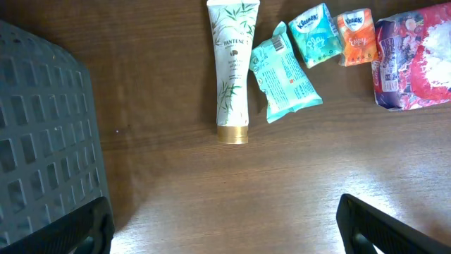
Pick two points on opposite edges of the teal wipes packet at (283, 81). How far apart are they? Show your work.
Physical size: about 11.0 cm
Opposite edges: (268, 40), (295, 111)
Size in pixels = sqrt((295 - 268)^2 + (111 - 40)^2) = 76 px
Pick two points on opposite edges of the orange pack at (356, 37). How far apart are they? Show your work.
Physical size: about 4.8 cm
Opposite edges: (340, 39), (374, 35)
Size in pixels = sqrt((374 - 340)^2 + (39 - 35)^2) = 34 px
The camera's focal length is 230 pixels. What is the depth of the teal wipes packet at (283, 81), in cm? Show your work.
Distance = focal length * physical size / size in pixels = 230 * 11.0 / 76 = 33.3 cm
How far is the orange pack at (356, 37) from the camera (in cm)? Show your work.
Distance = focal length * physical size / size in pixels = 230 * 4.8 / 34 = 32.5 cm
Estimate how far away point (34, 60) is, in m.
0.23
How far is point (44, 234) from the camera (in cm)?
6.4
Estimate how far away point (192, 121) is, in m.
0.38
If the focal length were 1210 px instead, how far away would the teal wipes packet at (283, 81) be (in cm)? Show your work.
Distance = focal length * physical size / size in pixels = 1210 * 11.0 / 76 = 175.1 cm
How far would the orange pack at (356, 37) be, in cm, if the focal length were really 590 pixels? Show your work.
Distance = focal length * physical size / size in pixels = 590 * 4.8 / 34 = 83.3 cm
